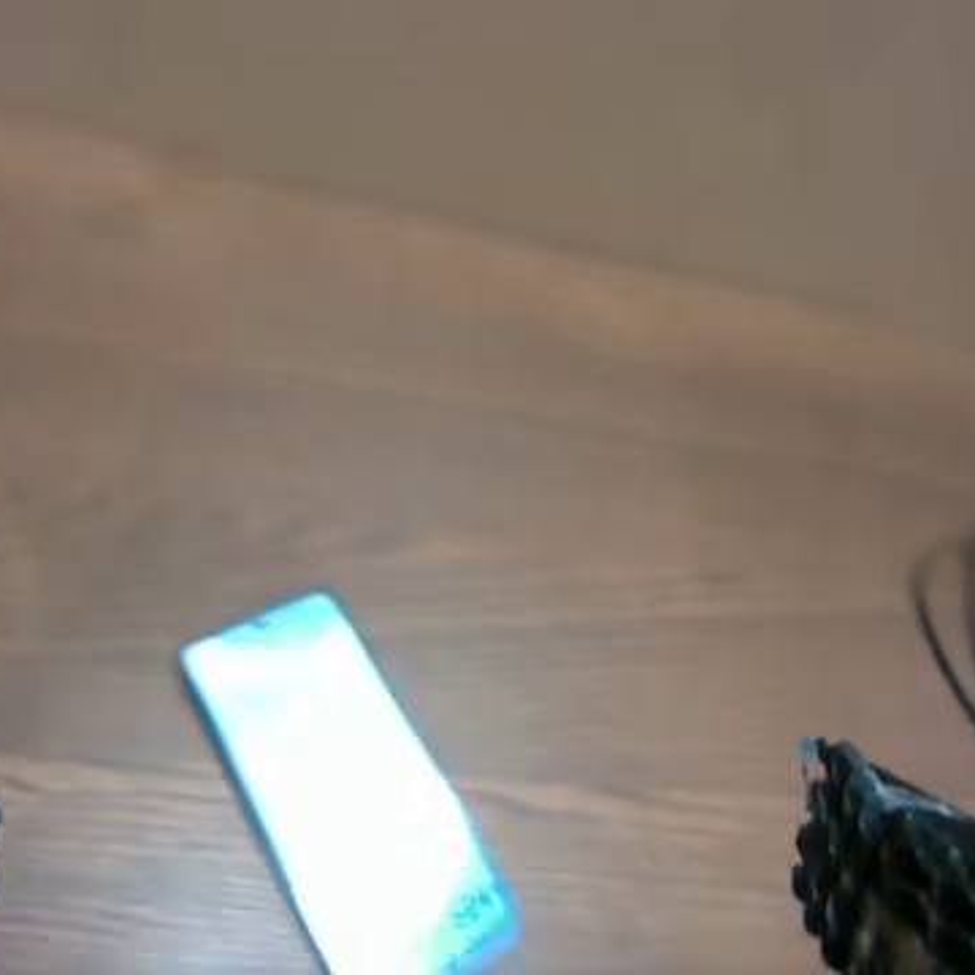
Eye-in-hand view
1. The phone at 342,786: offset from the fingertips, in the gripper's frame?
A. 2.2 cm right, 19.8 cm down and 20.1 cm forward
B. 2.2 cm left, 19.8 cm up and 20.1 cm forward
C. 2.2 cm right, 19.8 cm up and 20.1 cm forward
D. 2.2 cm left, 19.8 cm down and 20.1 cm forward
D
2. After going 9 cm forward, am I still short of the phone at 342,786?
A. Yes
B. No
A
